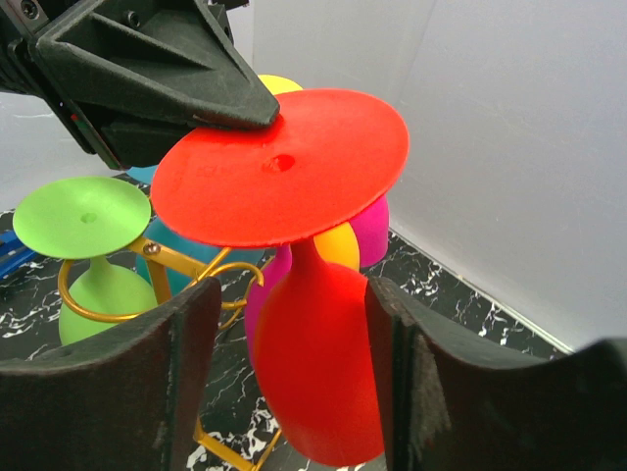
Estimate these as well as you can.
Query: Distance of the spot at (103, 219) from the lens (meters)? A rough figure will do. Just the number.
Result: 0.24
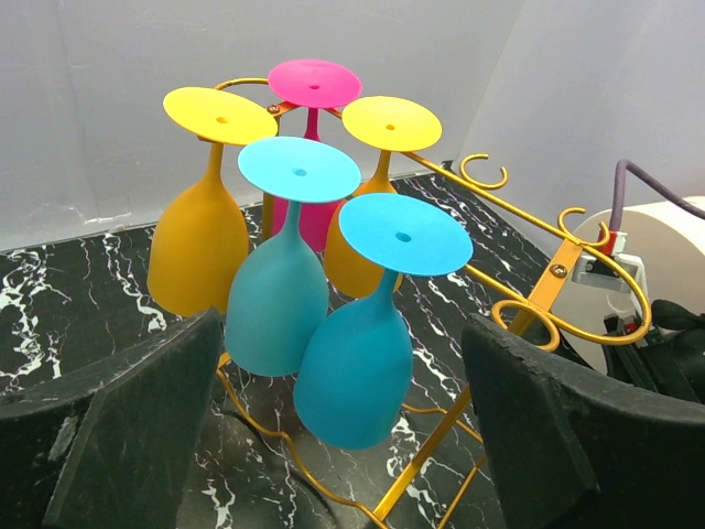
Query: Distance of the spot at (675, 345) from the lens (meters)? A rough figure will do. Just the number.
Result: 0.30
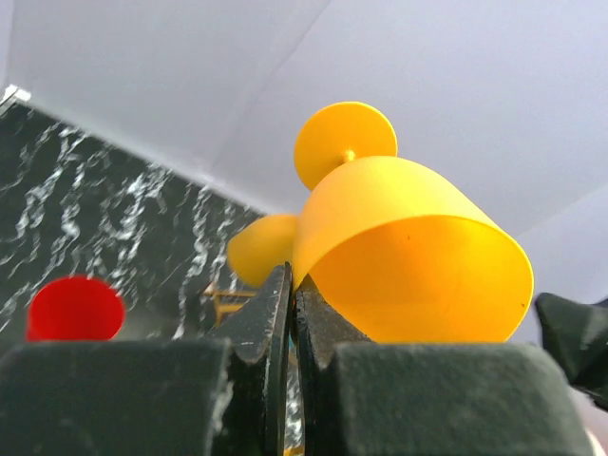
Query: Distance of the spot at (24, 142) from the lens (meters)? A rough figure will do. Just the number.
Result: 0.63
